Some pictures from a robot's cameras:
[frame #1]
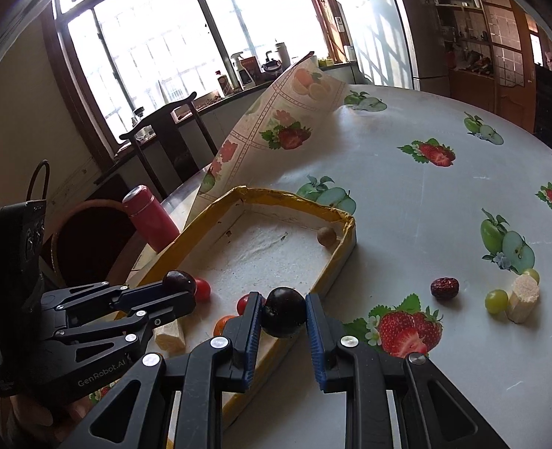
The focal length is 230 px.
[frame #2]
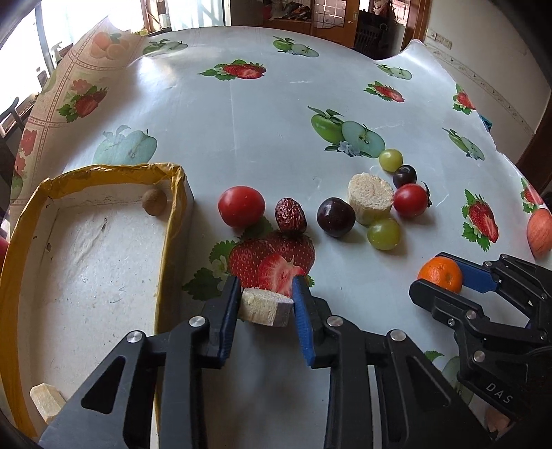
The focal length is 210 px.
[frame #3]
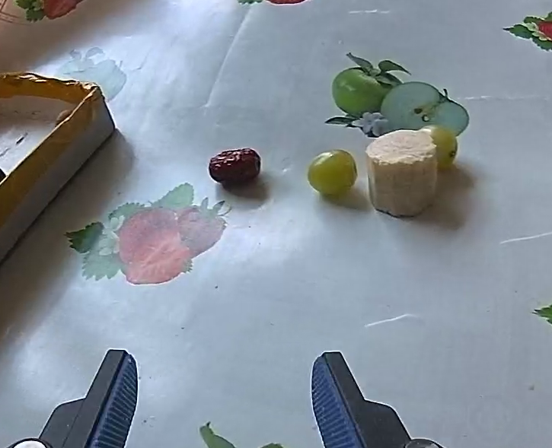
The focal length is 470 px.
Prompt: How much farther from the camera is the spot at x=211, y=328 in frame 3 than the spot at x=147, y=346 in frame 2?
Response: 14.1cm.

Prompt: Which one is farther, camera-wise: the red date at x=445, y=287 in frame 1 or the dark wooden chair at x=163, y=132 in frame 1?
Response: The dark wooden chair.

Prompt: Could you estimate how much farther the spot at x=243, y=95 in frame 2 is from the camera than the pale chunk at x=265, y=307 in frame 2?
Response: 11.9cm.

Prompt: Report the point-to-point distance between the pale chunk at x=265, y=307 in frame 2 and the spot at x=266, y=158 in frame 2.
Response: 13.2cm.

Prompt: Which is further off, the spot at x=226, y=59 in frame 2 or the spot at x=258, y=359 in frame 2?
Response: The spot at x=226, y=59 in frame 2.

